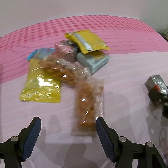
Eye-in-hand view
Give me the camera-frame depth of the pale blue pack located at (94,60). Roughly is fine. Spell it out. One hundred ninety-nine millimetres
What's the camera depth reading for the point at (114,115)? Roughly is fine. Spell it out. One hundred fifty-five millimetres
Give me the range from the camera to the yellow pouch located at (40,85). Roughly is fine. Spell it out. One hundred sixty-six millimetres
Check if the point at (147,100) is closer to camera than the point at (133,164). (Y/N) N
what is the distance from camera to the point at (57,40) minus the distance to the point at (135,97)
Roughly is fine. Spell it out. Ninety millimetres
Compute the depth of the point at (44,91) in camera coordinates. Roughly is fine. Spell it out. One hundred sixty-five millimetres
